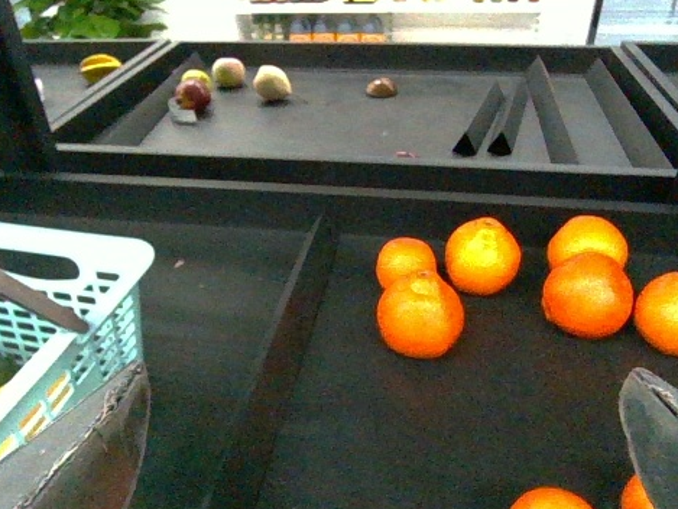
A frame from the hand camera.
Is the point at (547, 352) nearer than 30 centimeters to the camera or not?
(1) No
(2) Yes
(1)

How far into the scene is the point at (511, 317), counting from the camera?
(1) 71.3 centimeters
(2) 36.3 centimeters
(1)

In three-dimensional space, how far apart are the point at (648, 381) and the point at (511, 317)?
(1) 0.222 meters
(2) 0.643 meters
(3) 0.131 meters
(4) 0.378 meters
(2)

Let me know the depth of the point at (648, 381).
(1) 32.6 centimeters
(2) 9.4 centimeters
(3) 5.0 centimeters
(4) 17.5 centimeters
(2)

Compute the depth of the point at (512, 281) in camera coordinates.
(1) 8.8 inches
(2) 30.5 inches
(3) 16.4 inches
(2)

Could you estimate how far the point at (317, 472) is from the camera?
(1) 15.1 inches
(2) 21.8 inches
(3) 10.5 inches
(2)

